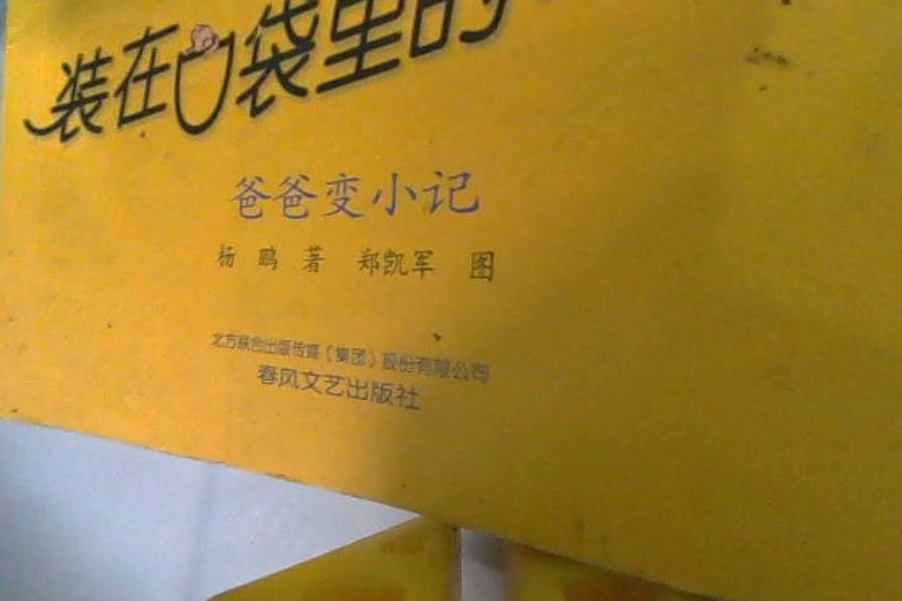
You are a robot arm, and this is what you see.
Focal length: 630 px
<question>Determine the vertical component, in the gripper camera image, of the yellow book at pixel x=606, y=316's offset from the gripper's pointing line. Say it as you would aloud.</question>
<answer>Up by four centimetres</answer>
<question>Is the yellow book at pixel x=606, y=316 rightward of where the gripper currently is?</question>
<answer>Yes</answer>
<question>Report the depth value at the yellow book at pixel x=606, y=316. Say it as you would aloud.</question>
<answer>Seven centimetres</answer>
